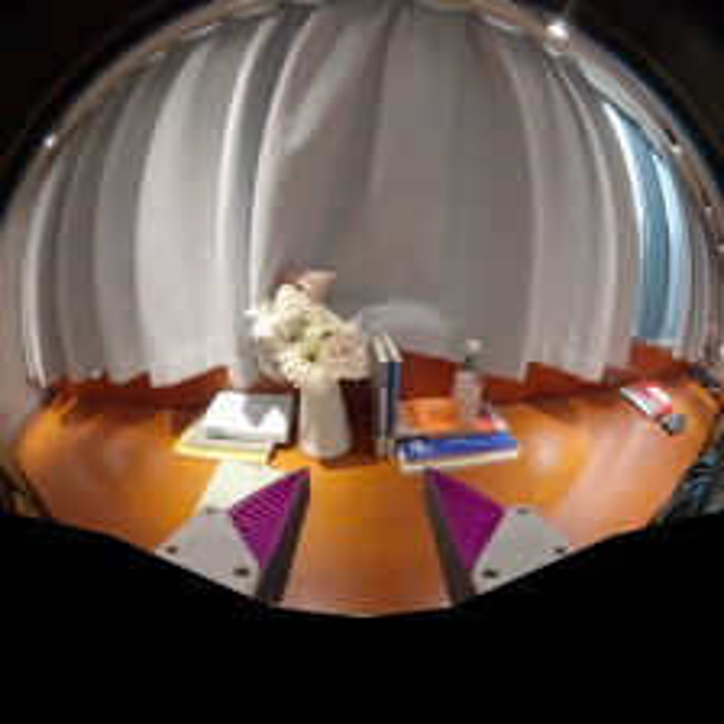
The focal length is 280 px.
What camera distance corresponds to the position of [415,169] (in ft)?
1.734

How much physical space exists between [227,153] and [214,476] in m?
0.679

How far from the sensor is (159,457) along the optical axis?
1.867 ft

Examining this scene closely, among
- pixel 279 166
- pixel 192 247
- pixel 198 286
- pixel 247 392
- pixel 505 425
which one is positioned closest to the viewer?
pixel 279 166

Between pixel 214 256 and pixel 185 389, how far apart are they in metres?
0.413

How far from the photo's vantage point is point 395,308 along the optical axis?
0.684m

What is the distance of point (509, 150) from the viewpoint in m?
0.429

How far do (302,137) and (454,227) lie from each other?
0.404m

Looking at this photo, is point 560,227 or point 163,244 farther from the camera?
point 560,227

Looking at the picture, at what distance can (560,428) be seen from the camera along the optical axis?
2.189 feet

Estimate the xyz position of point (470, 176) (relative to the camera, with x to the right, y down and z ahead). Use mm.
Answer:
(253, -434, 522)

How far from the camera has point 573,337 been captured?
620 millimetres

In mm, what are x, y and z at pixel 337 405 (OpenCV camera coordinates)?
(-54, 97, 610)

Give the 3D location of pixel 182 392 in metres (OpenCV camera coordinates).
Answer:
(-0.558, 0.098, 0.746)

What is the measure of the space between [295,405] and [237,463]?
235 mm

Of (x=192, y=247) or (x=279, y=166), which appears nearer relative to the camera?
(x=279, y=166)

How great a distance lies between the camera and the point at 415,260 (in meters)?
0.634

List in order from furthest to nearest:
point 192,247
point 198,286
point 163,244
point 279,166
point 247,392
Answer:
1. point 247,392
2. point 198,286
3. point 192,247
4. point 163,244
5. point 279,166

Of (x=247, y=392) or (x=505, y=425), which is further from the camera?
(x=247, y=392)

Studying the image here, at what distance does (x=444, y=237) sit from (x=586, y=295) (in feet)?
1.395

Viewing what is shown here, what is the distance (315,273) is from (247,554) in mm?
517

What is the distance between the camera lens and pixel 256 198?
1.422 ft

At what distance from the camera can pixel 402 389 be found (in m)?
0.768
